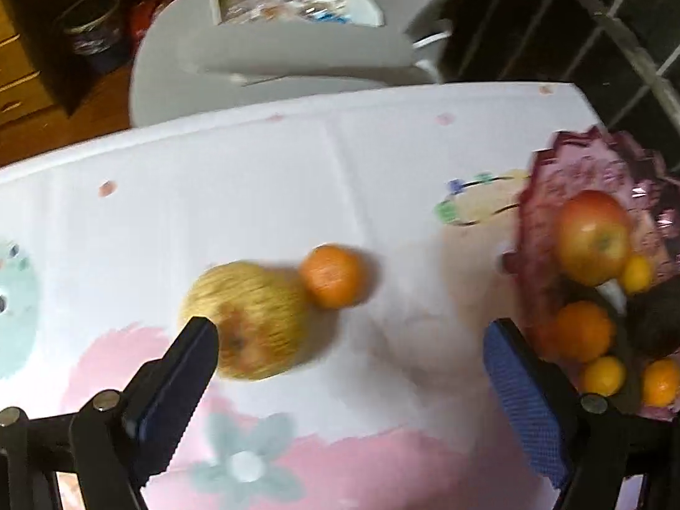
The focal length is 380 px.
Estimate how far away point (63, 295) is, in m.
0.217
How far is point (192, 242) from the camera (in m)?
0.250
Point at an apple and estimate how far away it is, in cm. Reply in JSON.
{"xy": [592, 222], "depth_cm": 21.8}
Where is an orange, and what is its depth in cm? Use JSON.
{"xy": [333, 272], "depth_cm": 22.2}
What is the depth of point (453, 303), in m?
0.257
